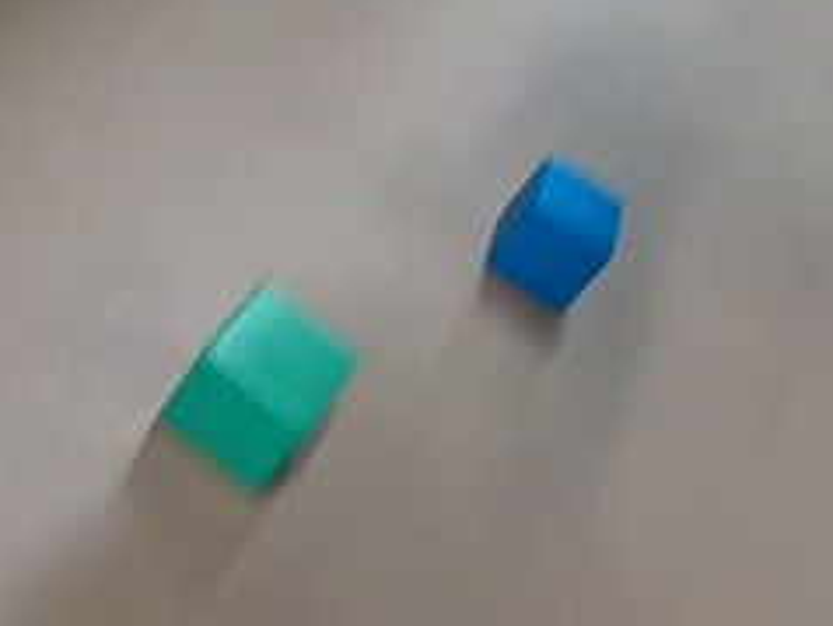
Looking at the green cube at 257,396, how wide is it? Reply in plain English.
The span of the green cube at 257,396 from edge to edge is 3 in.

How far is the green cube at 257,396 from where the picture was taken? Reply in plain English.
The green cube at 257,396 lies at roughly 20 in from the camera.

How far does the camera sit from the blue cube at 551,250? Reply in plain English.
The depth of the blue cube at 551,250 is 28 in.

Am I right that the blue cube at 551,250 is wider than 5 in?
No

